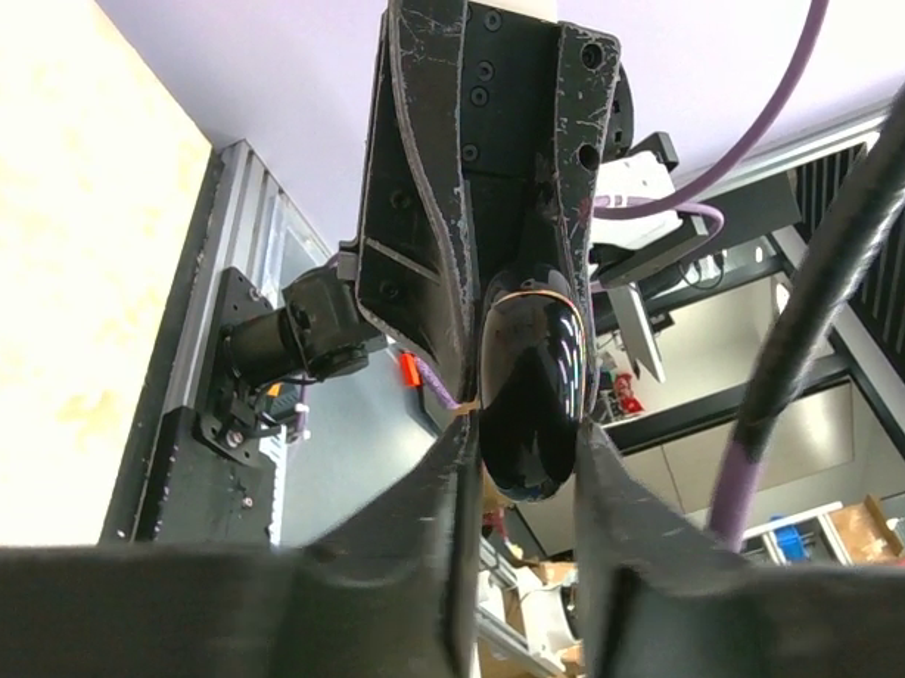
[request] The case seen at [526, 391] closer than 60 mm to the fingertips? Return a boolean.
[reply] true
